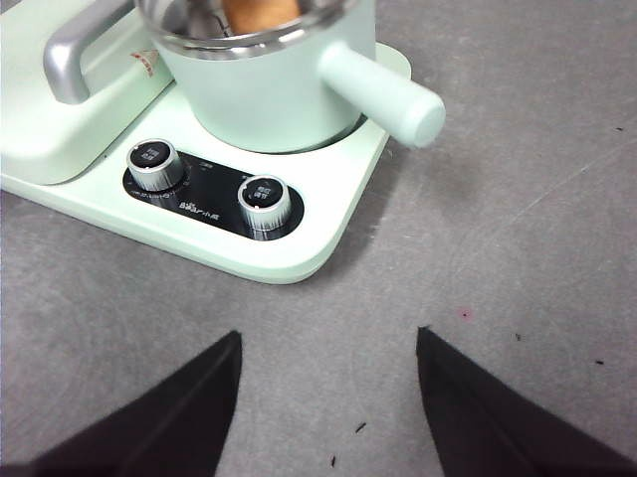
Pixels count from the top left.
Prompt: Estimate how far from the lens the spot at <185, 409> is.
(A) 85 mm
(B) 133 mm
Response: A

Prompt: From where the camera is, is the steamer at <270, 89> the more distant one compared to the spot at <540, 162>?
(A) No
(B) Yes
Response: A

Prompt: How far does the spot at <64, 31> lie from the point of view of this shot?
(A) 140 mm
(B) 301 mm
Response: B

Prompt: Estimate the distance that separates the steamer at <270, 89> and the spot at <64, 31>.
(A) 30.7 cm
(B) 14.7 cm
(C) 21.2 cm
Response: B

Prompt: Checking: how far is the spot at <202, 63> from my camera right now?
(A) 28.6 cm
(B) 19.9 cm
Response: A

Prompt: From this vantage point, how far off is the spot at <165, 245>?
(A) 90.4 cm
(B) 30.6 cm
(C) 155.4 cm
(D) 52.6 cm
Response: B

